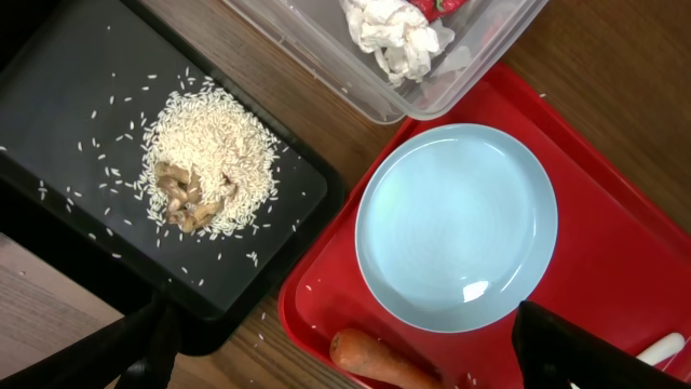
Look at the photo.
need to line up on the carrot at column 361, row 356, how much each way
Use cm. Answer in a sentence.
Adjust 1.3cm right and 17.8cm down.

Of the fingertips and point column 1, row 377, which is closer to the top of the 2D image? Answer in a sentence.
The fingertips are nearer the top of the 2D image than point column 1, row 377.

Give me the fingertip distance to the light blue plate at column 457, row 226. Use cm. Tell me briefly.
Around 25.1cm, I'd say.

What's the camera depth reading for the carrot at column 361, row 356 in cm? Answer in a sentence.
I'd say 29.4cm.

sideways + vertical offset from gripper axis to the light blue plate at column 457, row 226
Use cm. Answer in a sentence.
The gripper should go 10.3cm right and 9.6cm down.

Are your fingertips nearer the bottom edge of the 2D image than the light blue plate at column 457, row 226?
Yes.

